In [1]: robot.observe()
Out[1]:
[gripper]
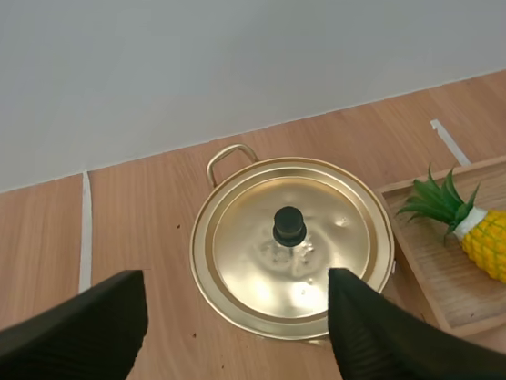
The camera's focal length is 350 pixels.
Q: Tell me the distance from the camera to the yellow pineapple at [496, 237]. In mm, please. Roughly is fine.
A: 285 millimetres
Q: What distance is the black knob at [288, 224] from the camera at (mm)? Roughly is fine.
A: 275 millimetres
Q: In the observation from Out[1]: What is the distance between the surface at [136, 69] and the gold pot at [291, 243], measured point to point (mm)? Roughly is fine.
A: 239 millimetres
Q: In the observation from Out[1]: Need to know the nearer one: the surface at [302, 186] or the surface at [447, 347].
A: the surface at [447, 347]
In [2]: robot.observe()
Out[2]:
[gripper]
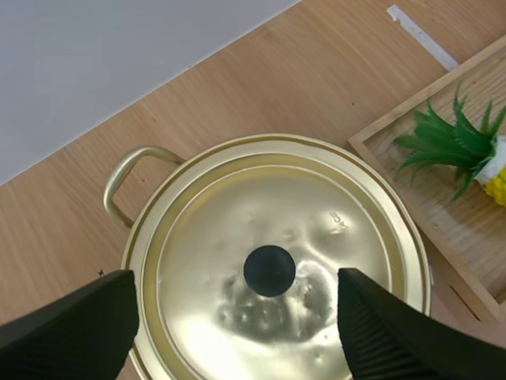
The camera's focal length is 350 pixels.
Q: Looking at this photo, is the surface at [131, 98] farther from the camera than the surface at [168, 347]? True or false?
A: true
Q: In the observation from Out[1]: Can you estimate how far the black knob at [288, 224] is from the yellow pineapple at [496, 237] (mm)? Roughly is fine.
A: 179 millimetres
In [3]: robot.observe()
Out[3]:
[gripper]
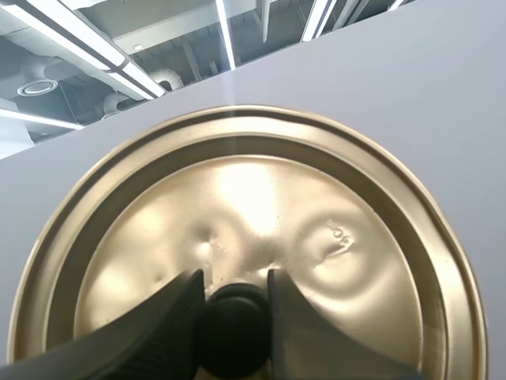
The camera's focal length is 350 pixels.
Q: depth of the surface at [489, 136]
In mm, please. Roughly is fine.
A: 329 millimetres
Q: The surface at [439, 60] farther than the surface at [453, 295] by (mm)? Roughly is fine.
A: 236 millimetres
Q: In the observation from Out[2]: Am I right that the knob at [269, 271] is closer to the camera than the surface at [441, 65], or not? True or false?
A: true
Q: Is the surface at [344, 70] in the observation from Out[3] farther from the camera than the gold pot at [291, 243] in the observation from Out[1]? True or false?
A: true
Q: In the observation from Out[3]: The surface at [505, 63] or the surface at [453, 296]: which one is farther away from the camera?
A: the surface at [505, 63]
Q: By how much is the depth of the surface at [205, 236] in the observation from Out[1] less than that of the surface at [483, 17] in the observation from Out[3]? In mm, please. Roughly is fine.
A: 59 millimetres
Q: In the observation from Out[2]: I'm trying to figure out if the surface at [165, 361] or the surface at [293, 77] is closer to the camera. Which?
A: the surface at [165, 361]
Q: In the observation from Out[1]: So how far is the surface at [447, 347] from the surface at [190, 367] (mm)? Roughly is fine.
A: 308 millimetres
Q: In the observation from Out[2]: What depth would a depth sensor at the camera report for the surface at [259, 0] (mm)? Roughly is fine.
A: 310 millimetres
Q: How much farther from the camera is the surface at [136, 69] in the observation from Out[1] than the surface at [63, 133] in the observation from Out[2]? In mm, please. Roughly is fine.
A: 61 millimetres
